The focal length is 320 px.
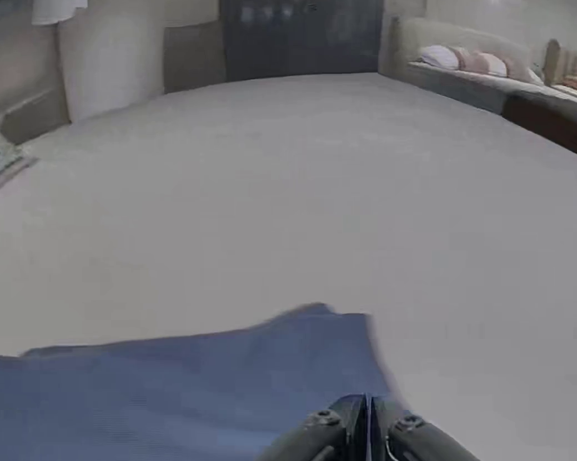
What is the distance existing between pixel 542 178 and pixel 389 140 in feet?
0.773

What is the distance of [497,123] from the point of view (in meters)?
0.589

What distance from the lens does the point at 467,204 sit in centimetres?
28.1

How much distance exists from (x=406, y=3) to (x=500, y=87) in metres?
1.558

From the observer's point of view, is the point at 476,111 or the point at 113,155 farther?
the point at 476,111

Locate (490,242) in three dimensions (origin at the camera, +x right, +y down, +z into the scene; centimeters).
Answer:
(16.8, 0.7, 22.6)

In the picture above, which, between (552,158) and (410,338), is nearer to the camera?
(410,338)

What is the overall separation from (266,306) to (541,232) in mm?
258

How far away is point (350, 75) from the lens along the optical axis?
1196 mm

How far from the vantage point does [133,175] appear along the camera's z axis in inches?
16.75

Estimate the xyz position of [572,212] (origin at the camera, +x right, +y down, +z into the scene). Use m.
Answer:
(0.319, -0.031, 0.259)

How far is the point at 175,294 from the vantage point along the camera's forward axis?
21.5 centimetres

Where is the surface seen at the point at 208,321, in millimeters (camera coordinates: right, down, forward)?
(-51, 54, 189)

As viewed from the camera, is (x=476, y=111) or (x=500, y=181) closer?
(x=500, y=181)

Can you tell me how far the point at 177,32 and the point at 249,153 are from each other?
1.776 metres

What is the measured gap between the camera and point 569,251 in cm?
20.5

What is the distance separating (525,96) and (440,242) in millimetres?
1767

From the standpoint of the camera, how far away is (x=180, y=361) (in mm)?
160

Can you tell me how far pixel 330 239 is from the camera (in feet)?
0.824

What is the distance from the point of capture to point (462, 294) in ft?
0.599

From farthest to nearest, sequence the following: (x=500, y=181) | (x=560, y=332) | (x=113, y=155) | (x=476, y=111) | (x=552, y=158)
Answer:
(x=476, y=111), (x=113, y=155), (x=552, y=158), (x=500, y=181), (x=560, y=332)

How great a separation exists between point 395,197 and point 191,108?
681 millimetres

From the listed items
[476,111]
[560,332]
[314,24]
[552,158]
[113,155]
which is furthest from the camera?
[314,24]
